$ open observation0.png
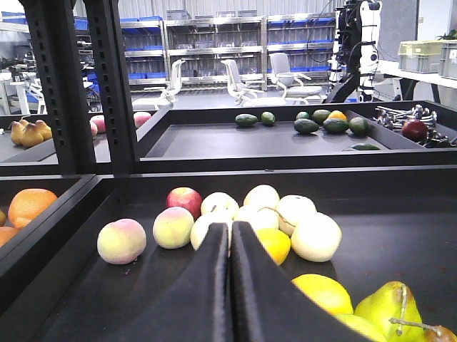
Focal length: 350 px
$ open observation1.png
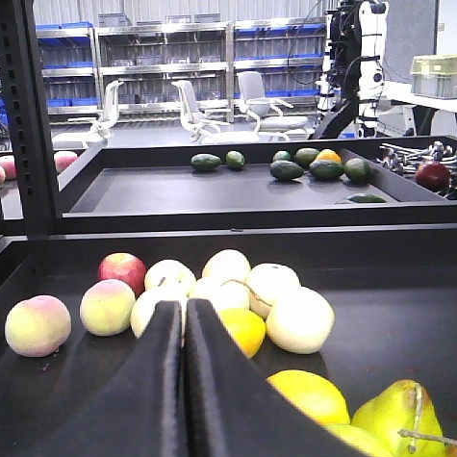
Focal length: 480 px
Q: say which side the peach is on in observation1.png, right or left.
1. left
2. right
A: 1.
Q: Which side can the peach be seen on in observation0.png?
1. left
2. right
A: 1.
